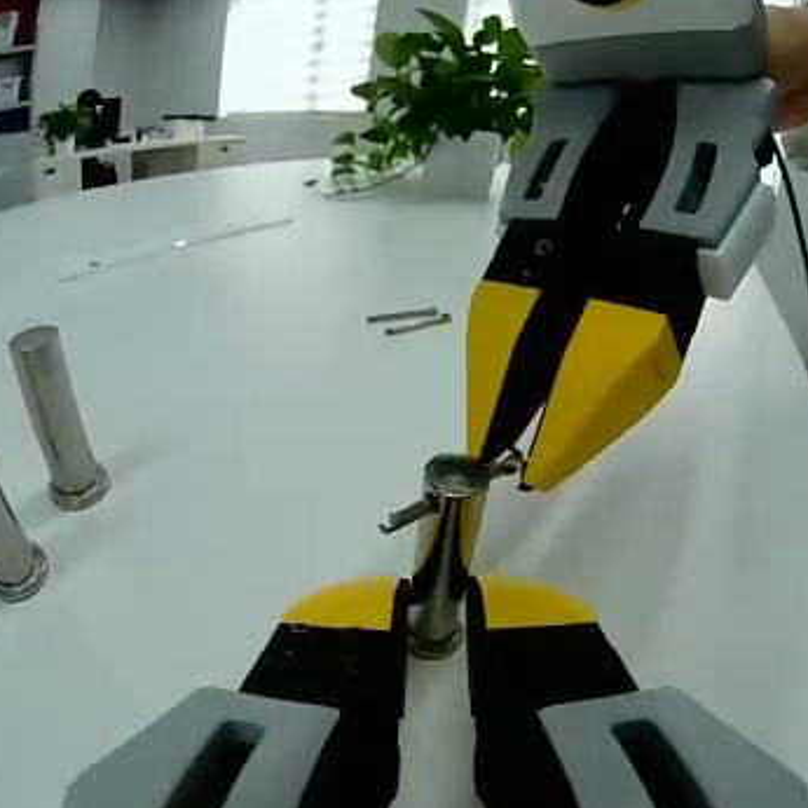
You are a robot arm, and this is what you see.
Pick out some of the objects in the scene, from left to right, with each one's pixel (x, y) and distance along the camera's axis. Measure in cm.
- green potted plant: [66, 122], 224.3 cm
- white desk: [144, 158], 315.9 cm
- green potted plant: [448, 101], 77.6 cm

